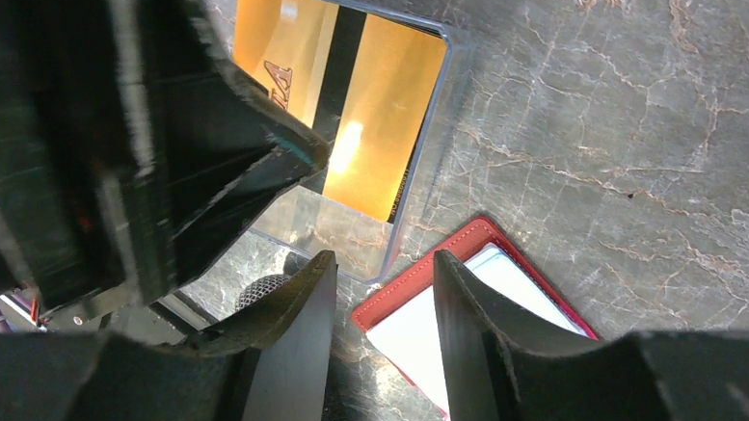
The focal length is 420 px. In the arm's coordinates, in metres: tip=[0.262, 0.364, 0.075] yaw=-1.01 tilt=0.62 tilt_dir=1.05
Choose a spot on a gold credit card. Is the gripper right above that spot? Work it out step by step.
Gold credit card: at (346, 65)
Going straight down, the gripper lands at: (427, 203)
Error right in the image ~ -0.033 m
Error up in the image ~ 0.066 m
Image right, in the arm's axes = (cos(yaw), sin(yaw)) = (cos(-1.01), sin(-1.01)) = (0.532, -0.847)
Image up, in the arm's axes = (-sin(yaw), cos(yaw)) = (0.847, 0.532)
Move = error right * image right + error up * image up = -0.033 * (0.532, -0.847) + 0.066 * (0.847, 0.532) = (0.038, 0.063) m
New position = tip + move = (0.262, 0.364) + (0.038, 0.063) = (0.300, 0.427) m
Length of the move = sqrt(0.038**2 + 0.063**2) = 0.074 m
Lined up (within 0.02 m)? 0.074 >= 0.02, so no
